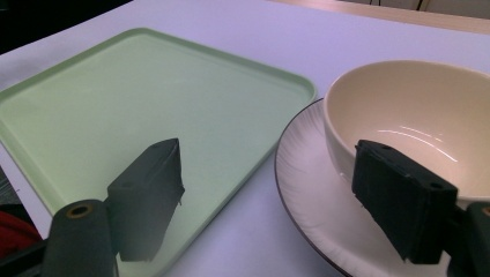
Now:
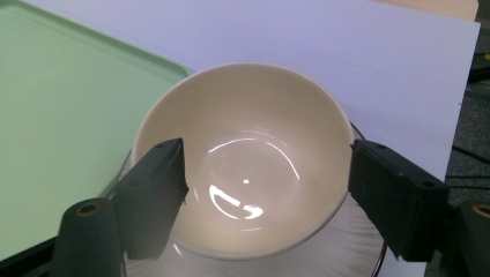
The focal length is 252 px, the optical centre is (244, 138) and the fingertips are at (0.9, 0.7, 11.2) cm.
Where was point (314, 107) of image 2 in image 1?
[481, 98]
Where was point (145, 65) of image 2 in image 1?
[266, 78]
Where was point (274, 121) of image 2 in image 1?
[427, 114]
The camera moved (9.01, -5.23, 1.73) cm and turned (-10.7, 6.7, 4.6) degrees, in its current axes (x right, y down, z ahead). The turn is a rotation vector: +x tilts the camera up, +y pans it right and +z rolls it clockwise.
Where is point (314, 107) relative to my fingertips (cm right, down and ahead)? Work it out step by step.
Same point in image 1: (481, 98)
Lens distortion: small
With the camera's turn undone = (481, 98) rotated by (10.7, -6.7, -4.6) degrees = (436, 37)
Parallax in x = 436 - 314 = 122 px
Pixels from centre = 436 - 244 = 192 px
Depth = (focal length * move right - pixels from centre * move ahead) / parallax = (252 * 9.01 - 192 * 1.73) / 122 = (2270.52 - 332.16) / 122 = 1938.36 / 122 = 15.9 cm
Right of the camera = (x - centre x) * depth / focal length = (314 - 244) * 15.9 / 252 = 4.4 cm
Down from the camera = (y - centre y) * depth / focal length = (107 - 138) * 15.9 / 252 = -2.0 cm
From the fingertips = (right, down, depth) - fingertips = (4.4, -2.0, 15.9) - (0.9, 0.7, 11.2) = (3.5, -2.7, 4.7) cm
Between the fingers? no
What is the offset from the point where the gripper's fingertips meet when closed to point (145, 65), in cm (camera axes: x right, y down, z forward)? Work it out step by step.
Same point in image 1: (266, 78)
Lens distortion: small
With the camera's turn undone = (266, 78) rotated by (10.7, -6.7, -4.6) degrees = (230, 25)
Parallax in x = 230 - 145 = 85 px
Pixels from centre = 230 - 244 = -14 px
Depth = (focal length * move right - pixels from centre * move ahead) / parallax = (252 * 9.01 - (-14) * 1.73) / 85 = (2270.52 - (-24.22)) / 85 = 2294.74 / 85 = 27.0 cm
Right of the camera ≈ -10.7 cm
Down from the camera ≈ -7.9 cm
From the fingertips = (right, down, depth) - fingertips = (-10.7, -7.9, 27.0) - (0.9, 0.7, 11.2) = (-11.6, -8.6, 15.8) cm
Between the fingers? no
